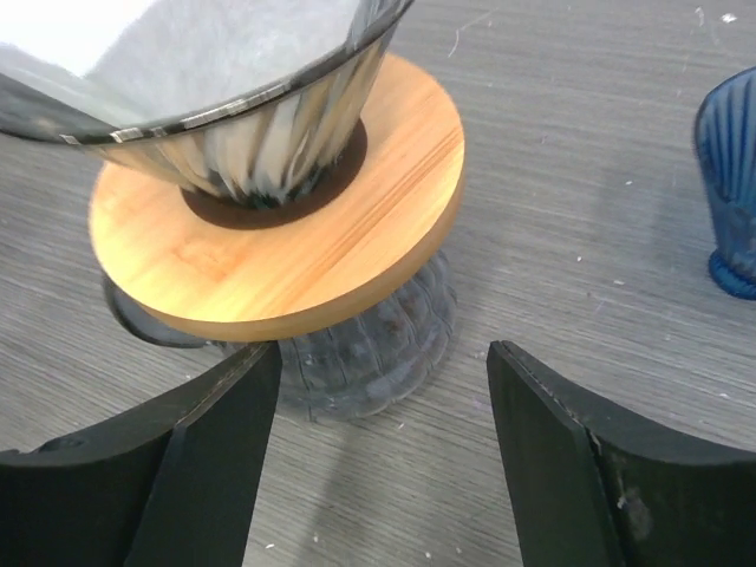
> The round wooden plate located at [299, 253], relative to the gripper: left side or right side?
left
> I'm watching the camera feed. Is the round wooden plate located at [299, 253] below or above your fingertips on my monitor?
above
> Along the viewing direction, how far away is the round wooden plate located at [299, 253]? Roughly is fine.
about 14 cm
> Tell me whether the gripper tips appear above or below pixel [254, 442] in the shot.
above
